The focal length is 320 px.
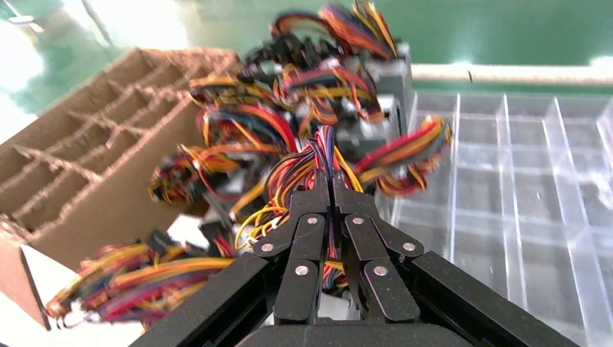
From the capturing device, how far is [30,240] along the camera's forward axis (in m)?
0.333

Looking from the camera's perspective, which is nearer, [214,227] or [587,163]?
[214,227]

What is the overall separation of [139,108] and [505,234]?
619 millimetres

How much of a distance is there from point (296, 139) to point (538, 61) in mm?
440

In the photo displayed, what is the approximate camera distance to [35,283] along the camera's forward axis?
13.90 inches

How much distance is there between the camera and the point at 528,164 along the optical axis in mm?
475

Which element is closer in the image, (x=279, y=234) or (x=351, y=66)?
(x=279, y=234)

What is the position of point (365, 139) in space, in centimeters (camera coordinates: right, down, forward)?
(6.9, -4.5, 38.2)

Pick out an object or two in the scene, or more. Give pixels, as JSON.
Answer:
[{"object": "power supply", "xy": [319, 155]}]

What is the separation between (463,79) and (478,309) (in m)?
0.572

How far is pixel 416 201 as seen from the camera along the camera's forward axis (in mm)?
466

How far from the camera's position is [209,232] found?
0.996 ft

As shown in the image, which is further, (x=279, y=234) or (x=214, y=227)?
(x=214, y=227)

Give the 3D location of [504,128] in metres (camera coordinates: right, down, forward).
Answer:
(0.329, -0.082, 0.527)

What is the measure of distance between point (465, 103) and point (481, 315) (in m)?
0.566

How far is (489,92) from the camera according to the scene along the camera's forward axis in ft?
1.805

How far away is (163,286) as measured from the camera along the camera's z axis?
250 mm

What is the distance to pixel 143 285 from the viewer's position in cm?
24.9
